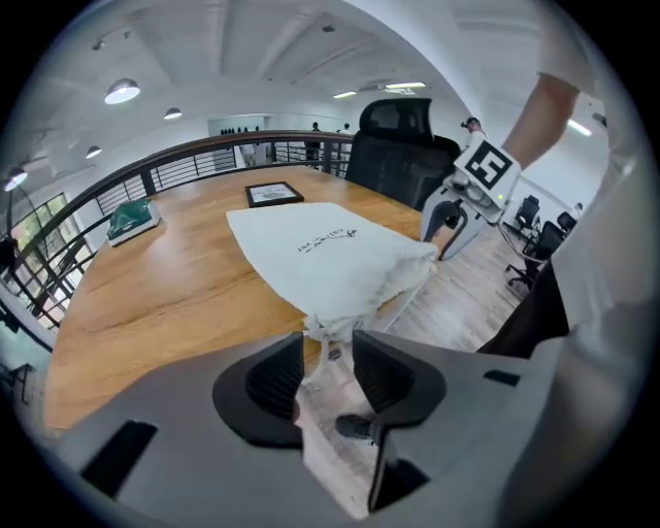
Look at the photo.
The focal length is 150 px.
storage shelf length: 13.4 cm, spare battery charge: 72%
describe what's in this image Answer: A fisheye view over a wooden table with a pale cloth drawstring bag on it, a gripper in the foreground, a second gripper with a black-and-white square tag by the bag, and an office space with chairs and people behind.
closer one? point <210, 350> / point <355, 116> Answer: point <210, 350>
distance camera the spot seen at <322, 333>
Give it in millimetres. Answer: ~133mm
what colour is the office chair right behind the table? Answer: Black
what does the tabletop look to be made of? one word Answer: Wood
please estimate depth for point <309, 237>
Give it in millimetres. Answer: ~258mm
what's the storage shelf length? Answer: 13.4 cm
